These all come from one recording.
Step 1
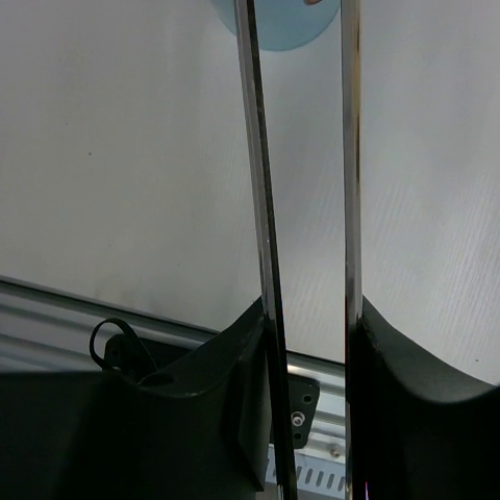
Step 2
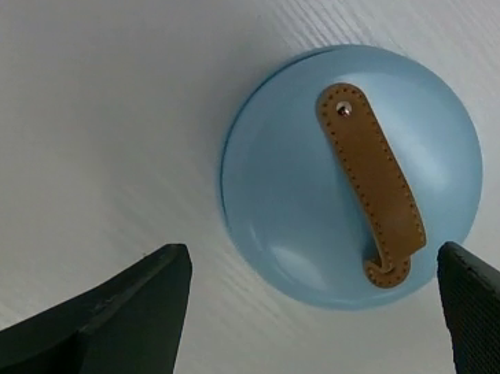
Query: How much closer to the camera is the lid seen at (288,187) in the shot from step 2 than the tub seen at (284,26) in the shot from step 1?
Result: 6.7 centimetres
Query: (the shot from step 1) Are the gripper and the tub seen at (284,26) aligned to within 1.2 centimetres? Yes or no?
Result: no
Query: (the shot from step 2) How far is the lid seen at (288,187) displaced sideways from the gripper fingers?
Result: left 0.8 centimetres
